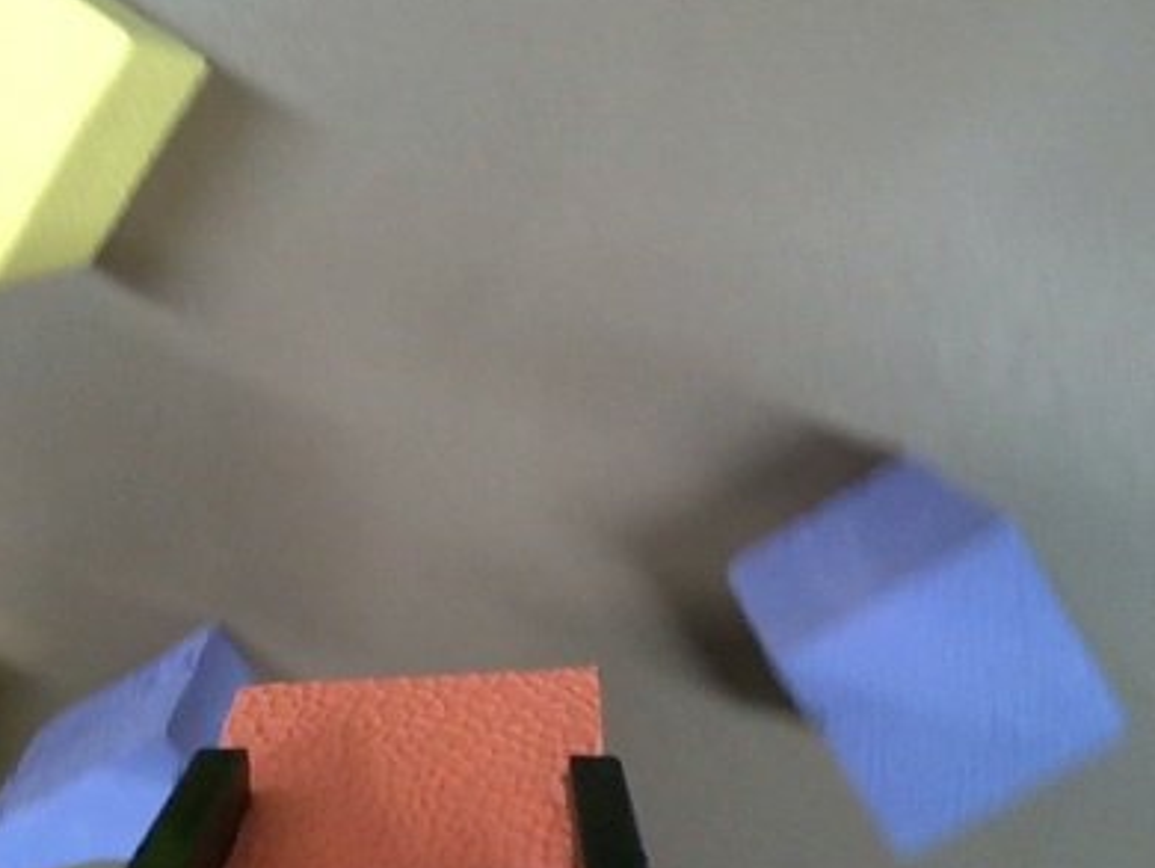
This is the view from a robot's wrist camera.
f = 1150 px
<question>Planning a pinch grasp on the purple block @ x=913, y=626: how wide is it? (in inches)</question>
<answer>2 inches</answer>
<question>I want to know how far the purple block @ x=913, y=626 is from the camera. (in inches)</question>
<answer>10 inches</answer>
